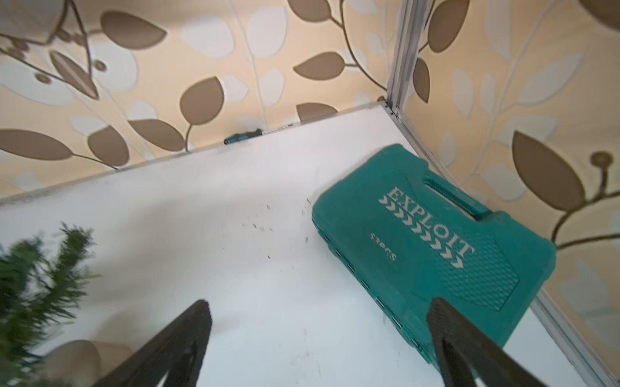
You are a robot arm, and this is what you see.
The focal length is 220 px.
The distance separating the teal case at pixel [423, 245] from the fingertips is 22.0 cm.
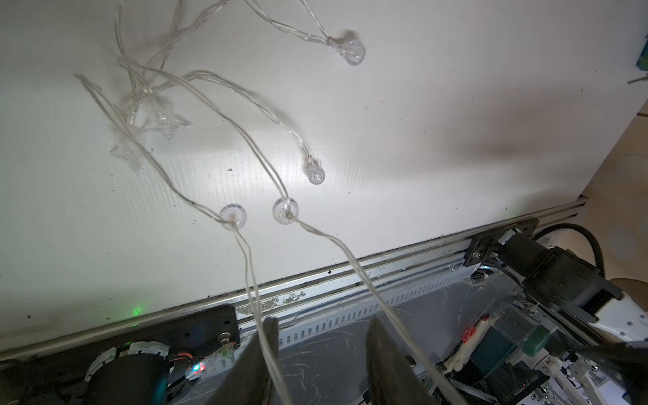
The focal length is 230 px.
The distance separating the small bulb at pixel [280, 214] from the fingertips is 14.6 cm.
